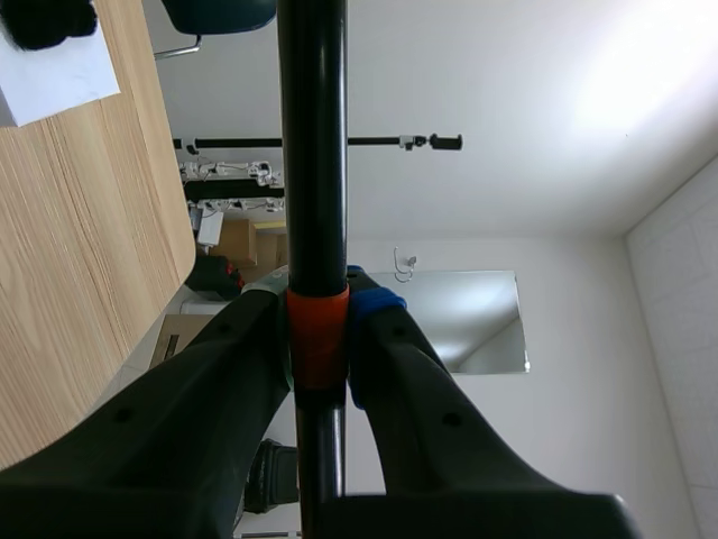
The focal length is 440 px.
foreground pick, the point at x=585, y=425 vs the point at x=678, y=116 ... the point at x=678, y=116
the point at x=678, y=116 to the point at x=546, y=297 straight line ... 1.16 m
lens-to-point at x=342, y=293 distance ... 0.10 m
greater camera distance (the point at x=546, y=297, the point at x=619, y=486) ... the point at x=546, y=297
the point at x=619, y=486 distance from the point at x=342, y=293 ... 2.70 m
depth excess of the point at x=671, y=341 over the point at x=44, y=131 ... 1.91 m
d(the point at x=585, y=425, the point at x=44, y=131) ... 2.59 m
